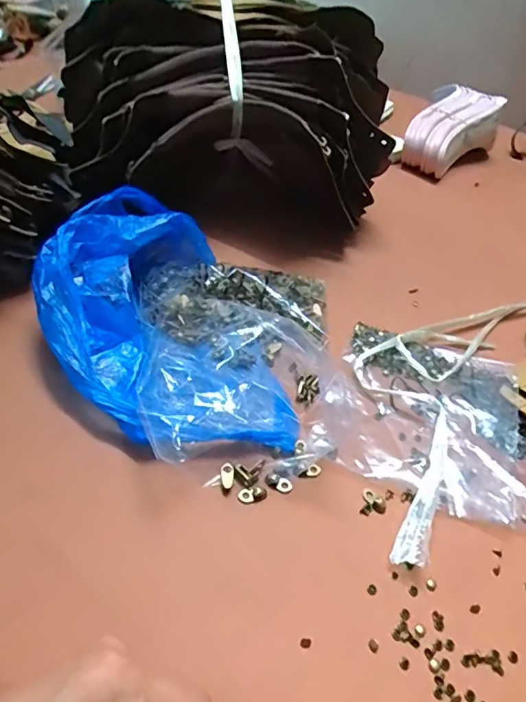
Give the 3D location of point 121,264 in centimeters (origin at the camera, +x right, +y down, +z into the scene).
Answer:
(-11.2, -6.8, 40.1)

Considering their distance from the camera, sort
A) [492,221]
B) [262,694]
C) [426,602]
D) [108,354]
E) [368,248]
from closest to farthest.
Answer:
[262,694] < [426,602] < [108,354] < [368,248] < [492,221]

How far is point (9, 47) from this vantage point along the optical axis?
925mm

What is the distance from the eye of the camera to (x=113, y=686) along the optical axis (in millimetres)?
196

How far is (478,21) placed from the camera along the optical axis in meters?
0.997

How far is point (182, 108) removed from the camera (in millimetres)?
453

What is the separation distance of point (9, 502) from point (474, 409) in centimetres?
40.7

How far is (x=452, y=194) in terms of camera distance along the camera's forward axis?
669 millimetres

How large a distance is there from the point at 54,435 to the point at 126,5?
38.7cm

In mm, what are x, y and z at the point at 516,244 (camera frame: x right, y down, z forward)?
(315, -133, 632)

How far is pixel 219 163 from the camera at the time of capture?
564mm

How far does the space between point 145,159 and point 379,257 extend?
10.18 inches

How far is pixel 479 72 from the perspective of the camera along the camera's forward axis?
1.018 meters

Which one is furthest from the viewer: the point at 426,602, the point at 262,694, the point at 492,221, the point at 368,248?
the point at 492,221

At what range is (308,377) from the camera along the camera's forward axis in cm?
40.4

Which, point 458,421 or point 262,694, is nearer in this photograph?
point 262,694

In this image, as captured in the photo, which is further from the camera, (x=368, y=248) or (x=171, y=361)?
(x=368, y=248)

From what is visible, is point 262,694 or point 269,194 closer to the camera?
point 262,694

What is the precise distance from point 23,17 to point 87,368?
3.283ft

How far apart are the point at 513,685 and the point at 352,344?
256mm

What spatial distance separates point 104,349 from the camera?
1.244 ft

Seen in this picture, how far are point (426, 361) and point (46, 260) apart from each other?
0.316 meters

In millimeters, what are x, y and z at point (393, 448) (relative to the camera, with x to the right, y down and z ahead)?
(94, 70, 367)
